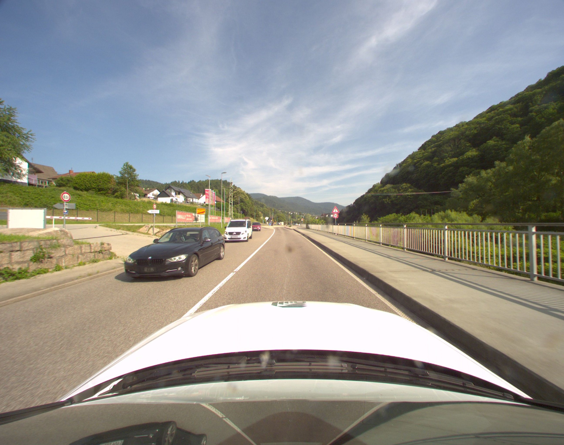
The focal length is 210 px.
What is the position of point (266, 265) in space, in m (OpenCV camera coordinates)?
(-0.69, 1.55, 7.40)

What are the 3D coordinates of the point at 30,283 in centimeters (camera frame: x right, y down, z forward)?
(-640, 154, 528)

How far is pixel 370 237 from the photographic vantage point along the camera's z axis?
1316cm

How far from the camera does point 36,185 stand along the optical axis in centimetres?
4418

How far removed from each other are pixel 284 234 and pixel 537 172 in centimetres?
6718

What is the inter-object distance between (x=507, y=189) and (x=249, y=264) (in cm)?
8886

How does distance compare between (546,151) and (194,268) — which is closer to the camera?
(194,268)

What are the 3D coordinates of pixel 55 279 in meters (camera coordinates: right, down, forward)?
(-6.22, 1.56, 5.71)

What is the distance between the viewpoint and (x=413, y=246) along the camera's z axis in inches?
343

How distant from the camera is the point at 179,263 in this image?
6.02m

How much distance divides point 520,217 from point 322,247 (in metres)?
74.4

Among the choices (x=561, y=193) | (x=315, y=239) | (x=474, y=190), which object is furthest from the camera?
(x=474, y=190)

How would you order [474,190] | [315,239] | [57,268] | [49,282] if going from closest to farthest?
[49,282] → [57,268] → [315,239] → [474,190]

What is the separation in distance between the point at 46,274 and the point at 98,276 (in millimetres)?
1341

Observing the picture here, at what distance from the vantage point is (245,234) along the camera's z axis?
56.3 ft

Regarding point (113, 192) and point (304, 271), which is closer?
point (304, 271)

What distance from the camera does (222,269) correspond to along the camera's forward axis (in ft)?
22.6

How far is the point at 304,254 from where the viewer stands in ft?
32.9

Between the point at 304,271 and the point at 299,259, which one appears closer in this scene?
the point at 304,271

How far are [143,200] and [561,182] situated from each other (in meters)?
105

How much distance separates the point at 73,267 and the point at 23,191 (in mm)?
46639

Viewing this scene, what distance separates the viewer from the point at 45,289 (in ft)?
16.1

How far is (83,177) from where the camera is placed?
5948cm
